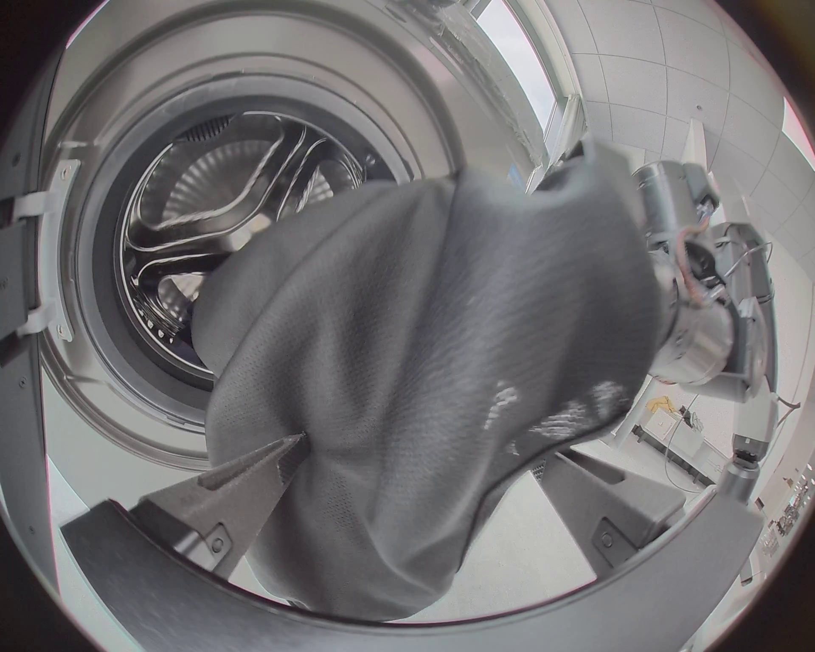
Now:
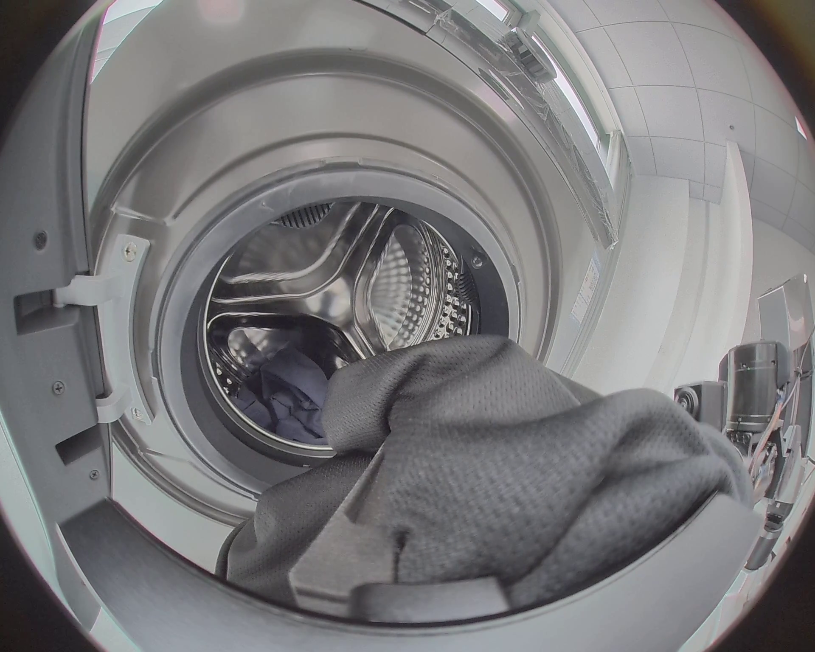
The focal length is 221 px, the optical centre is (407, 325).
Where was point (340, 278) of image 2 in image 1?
[262, 213]
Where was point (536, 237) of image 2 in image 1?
[436, 140]
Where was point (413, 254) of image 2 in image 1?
[340, 189]
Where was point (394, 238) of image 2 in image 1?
[320, 173]
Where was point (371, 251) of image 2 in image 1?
[294, 186]
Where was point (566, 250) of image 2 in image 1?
[475, 159]
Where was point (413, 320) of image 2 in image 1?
hidden
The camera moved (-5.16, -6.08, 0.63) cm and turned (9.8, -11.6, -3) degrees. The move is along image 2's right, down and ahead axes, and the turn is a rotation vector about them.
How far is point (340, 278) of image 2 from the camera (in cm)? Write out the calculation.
Match in image 1: (262, 213)
Lens distortion: too large to triangulate
Estimated depth ~ 38.8 cm
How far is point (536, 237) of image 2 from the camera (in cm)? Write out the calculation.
Match in image 1: (436, 140)
Lens distortion: too large to triangulate
Estimated depth ~ 18.8 cm
